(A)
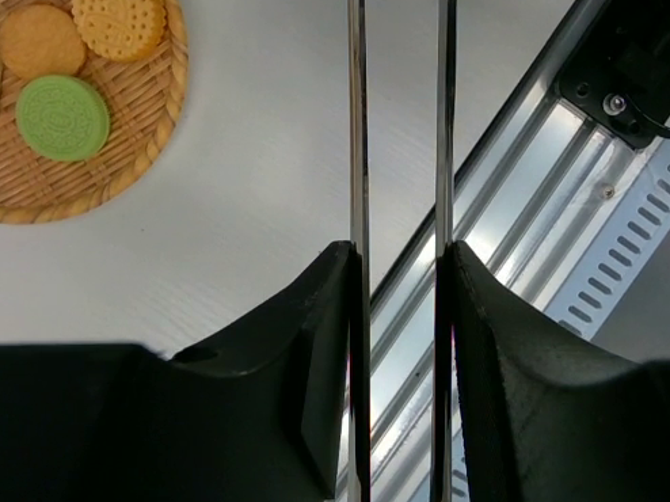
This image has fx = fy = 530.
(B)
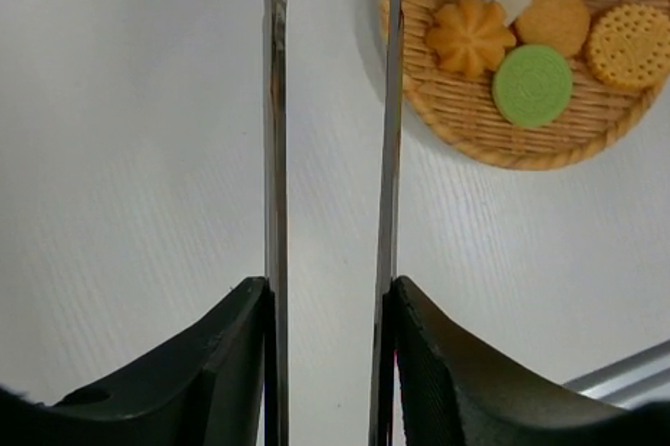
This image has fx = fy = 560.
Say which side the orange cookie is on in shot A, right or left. left
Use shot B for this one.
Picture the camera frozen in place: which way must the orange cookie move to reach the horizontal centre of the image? left
